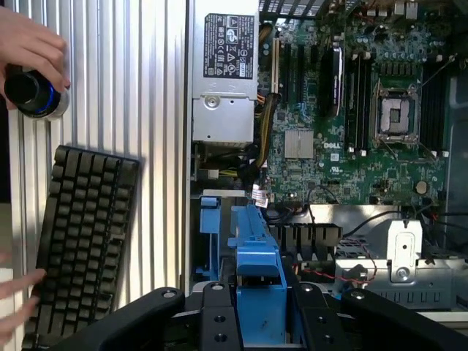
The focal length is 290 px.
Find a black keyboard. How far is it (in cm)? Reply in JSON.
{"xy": [91, 189], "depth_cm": 42.7}
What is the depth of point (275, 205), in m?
0.463
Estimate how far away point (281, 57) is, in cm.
44.1
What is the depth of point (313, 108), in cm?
45.1
